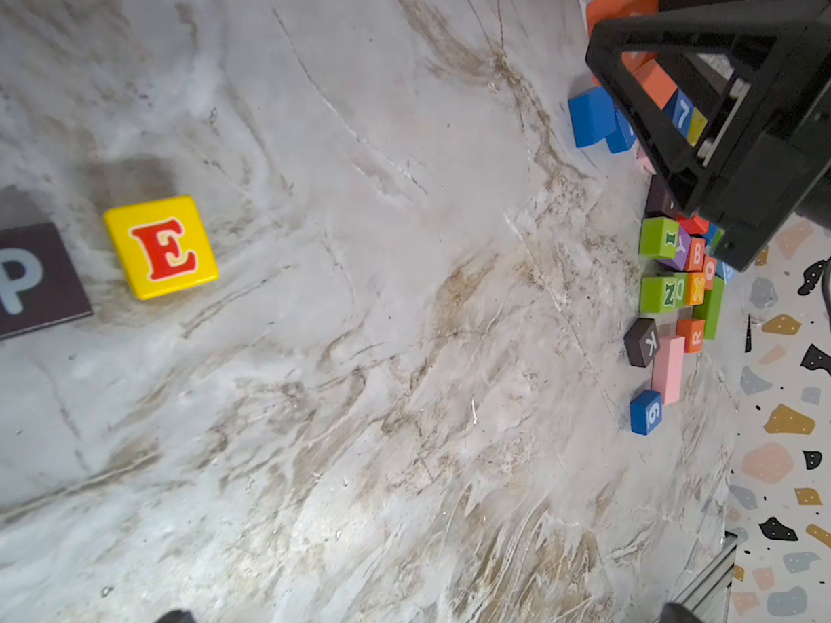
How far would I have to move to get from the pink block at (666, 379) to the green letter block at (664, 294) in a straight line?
Between the pink block at (666, 379) and the green letter block at (664, 294), the distance is 80 mm.
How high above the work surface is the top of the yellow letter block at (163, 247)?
The top of the yellow letter block at (163, 247) is 20 mm above the work surface.
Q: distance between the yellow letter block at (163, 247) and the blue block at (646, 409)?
Taking depth into account, the yellow letter block at (163, 247) and the blue block at (646, 409) are 389 mm apart.
